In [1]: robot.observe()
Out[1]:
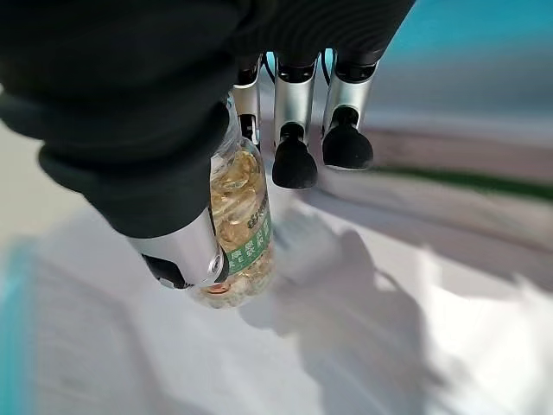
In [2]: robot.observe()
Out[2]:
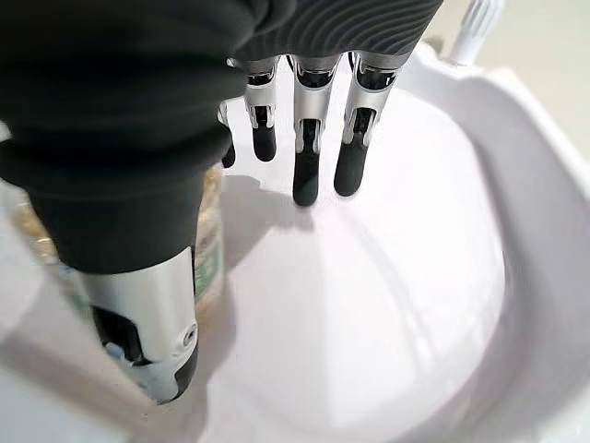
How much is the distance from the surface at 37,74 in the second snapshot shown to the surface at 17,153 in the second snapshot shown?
13 mm
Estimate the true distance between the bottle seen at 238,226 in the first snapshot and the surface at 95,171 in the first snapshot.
69 mm
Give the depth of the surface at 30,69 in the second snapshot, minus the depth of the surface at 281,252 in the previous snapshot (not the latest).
-206 mm
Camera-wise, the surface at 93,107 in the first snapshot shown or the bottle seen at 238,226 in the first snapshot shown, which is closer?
The surface at 93,107 in the first snapshot shown
